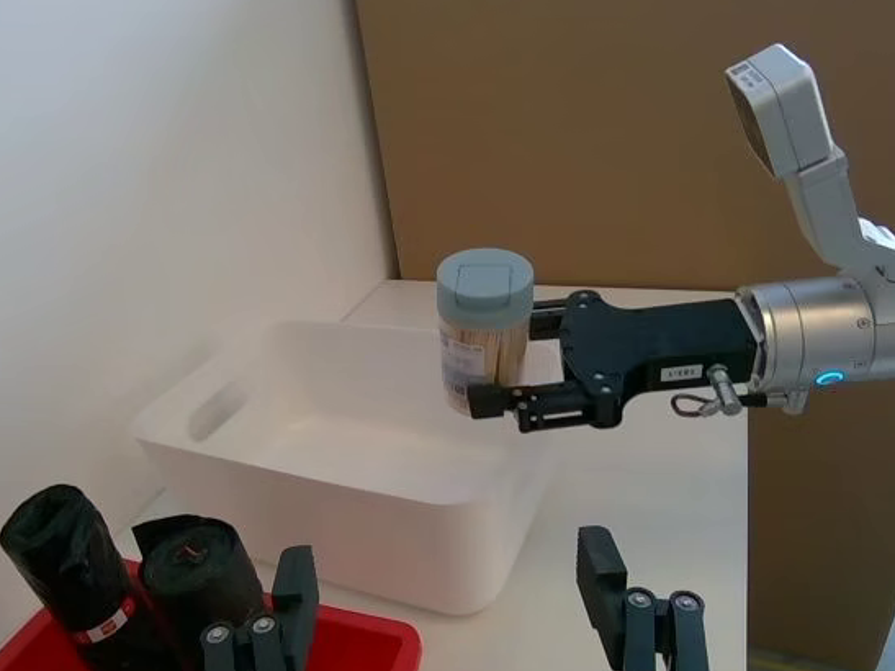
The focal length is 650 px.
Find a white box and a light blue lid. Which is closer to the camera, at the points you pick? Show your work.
White box: at (328, 444), depth ≈ 62.0 cm
Light blue lid: at (485, 285), depth ≈ 32.7 cm
Comparison: 32.7 < 62.0
Closer: light blue lid
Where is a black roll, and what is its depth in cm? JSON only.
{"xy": [54, 535], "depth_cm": 32.4}
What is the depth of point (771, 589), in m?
0.983
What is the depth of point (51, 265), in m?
0.488
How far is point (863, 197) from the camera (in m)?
0.684
